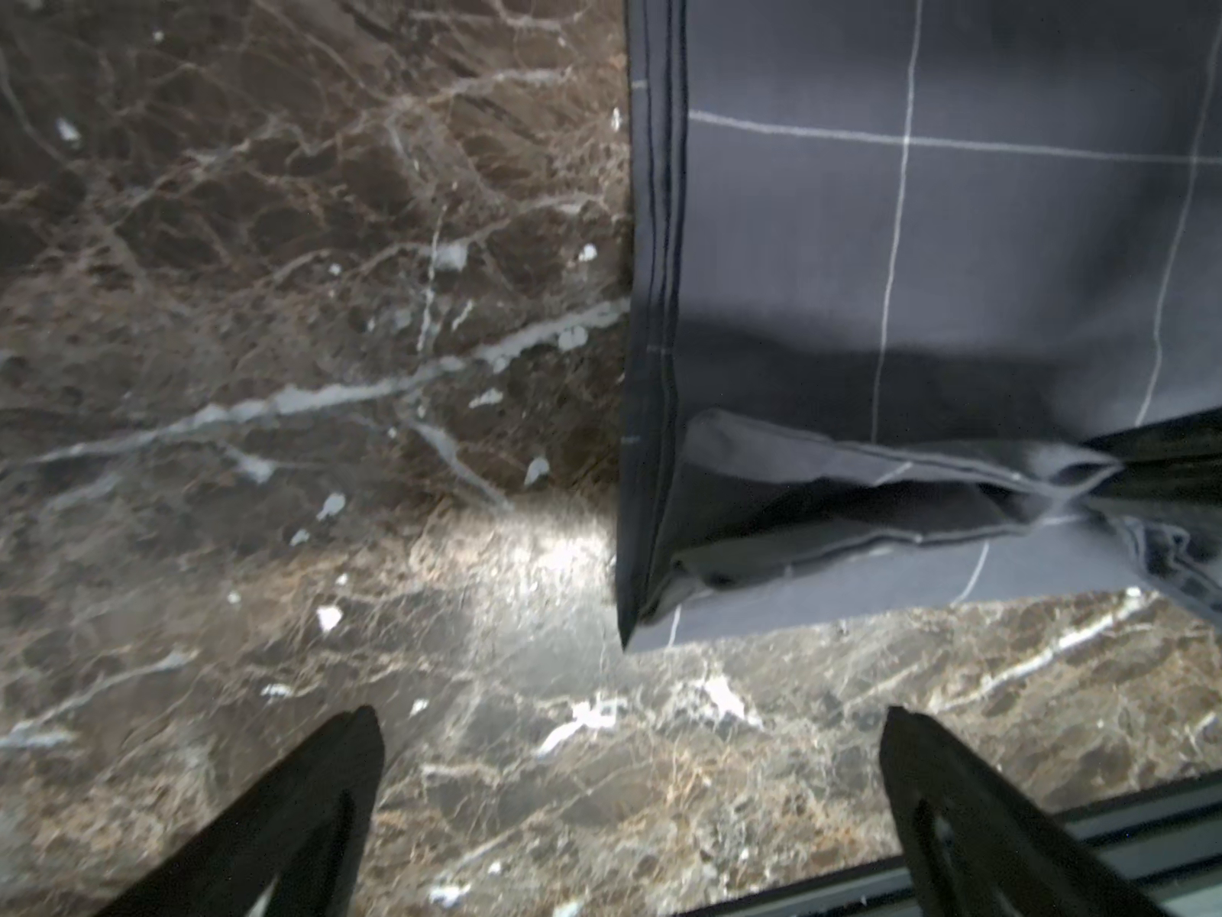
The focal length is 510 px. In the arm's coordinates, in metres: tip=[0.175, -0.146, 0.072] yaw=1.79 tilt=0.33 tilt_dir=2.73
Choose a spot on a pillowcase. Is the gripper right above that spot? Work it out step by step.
Pillowcase: at (1026, 238)
Going straight down, the gripper lands at: (600, 584)
Offset right in the image ≈ 0.122 m
Offset up in the image ≈ 0.094 m
Image right, in the arm's axes = (cos(yaw), sin(yaw)) = (cos(1.79), sin(1.79)) = (-0.217, 0.976)
Image up, in the arm's axes = (-sin(yaw), cos(yaw)) = (-0.976, -0.217)
Move = offset right × image right + offset up × image up = 0.122 × (-0.217, 0.976) + 0.094 × (-0.976, -0.217) = (-0.118, 0.099) m
New position = tip + move = (0.175, -0.146) + (-0.118, 0.099) = (0.057, -0.047) m
Length of the move = √((-0.118)² + 0.099²) = 0.154 m
Lined up (within 0.02 m)? 0.154 ≥ 0.02, so no
